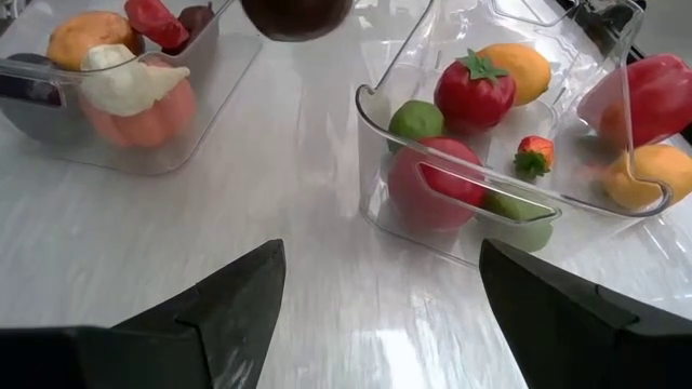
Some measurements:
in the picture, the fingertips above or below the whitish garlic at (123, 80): below
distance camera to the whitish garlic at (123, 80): 8.2in
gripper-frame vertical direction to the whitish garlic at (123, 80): up
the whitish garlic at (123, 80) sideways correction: 5.8in left
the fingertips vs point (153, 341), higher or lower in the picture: higher
